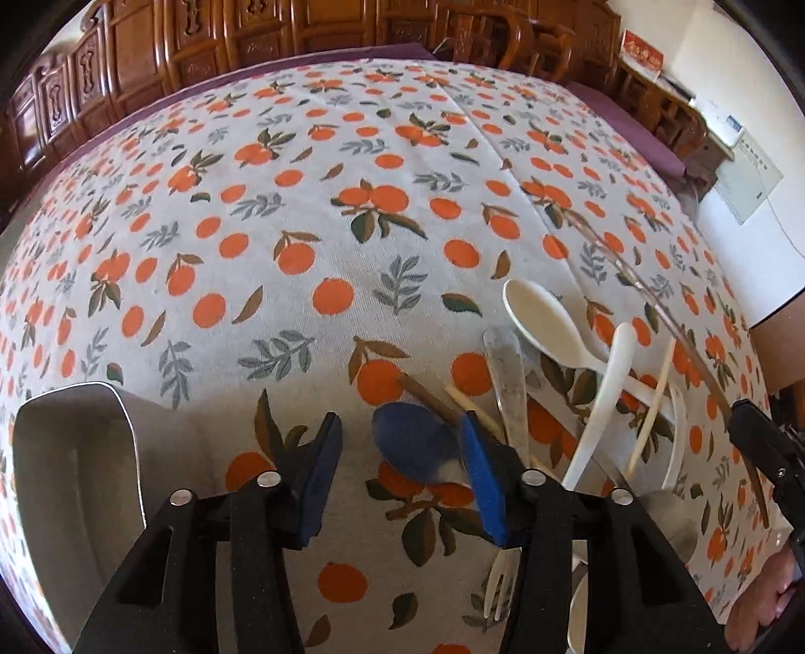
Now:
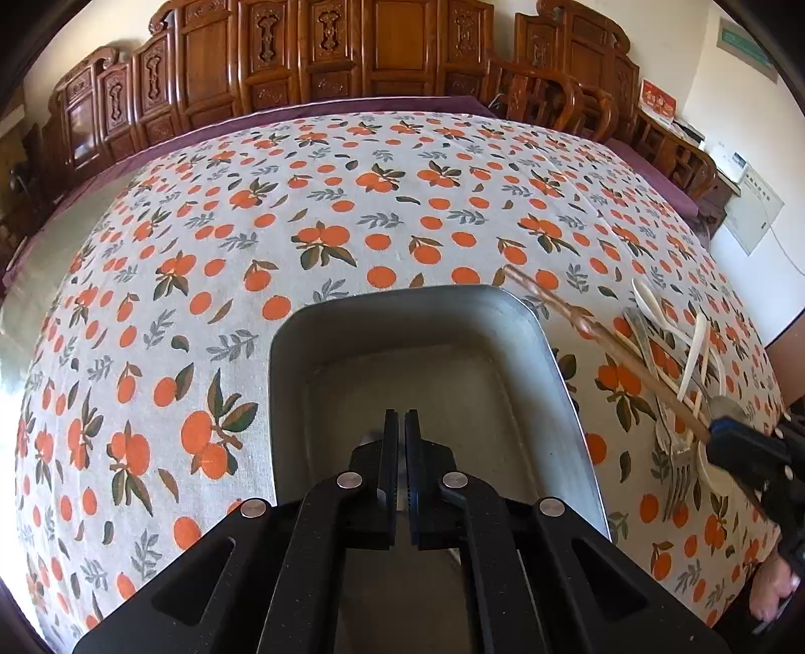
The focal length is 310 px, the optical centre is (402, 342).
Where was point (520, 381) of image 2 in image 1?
hidden
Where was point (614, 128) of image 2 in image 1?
[577, 70]
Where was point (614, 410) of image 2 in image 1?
[397, 533]
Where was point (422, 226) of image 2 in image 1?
[195, 234]
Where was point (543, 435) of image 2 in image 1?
hidden
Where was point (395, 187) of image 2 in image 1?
[198, 181]
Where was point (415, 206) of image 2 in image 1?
[203, 204]
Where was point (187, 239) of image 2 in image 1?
[44, 281]
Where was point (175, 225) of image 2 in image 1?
[43, 262]
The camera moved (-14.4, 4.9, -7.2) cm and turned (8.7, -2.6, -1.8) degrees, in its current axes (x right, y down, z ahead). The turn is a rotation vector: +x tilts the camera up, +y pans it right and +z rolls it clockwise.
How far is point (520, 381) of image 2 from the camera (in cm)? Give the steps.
Match in image 1: hidden, so can't triangulate
Depth ≈ 15.5 cm
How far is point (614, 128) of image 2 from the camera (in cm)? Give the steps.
Match in image 1: (577, 70)
Lens distortion: too large to triangulate
Depth ≈ 50.6 cm
